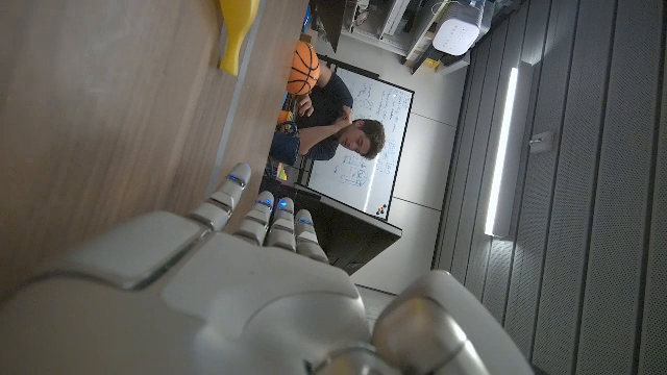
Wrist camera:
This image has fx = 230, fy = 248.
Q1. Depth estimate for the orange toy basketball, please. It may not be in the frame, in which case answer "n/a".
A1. Approximately 56.2 centimetres.

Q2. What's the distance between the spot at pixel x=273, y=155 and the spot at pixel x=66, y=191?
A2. I get 56.0 centimetres.

